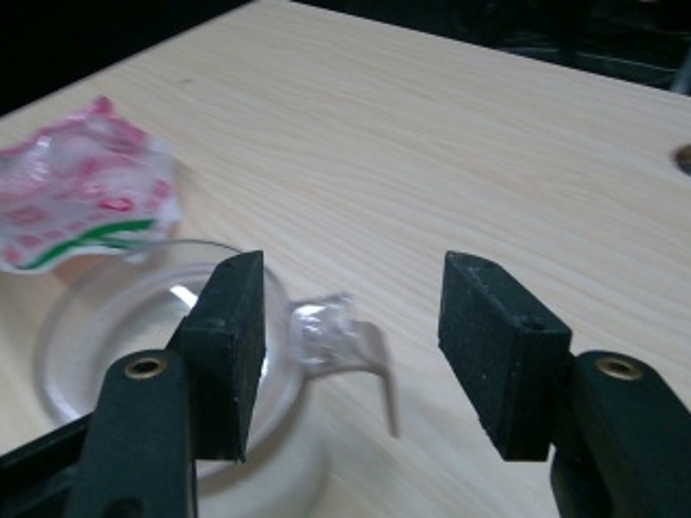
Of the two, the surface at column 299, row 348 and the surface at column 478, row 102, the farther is the surface at column 478, row 102.
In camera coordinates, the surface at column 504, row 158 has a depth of thirty-six centimetres.
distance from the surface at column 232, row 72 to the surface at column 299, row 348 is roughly forty-two centimetres
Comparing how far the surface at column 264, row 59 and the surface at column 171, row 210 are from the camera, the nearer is the surface at column 171, row 210.
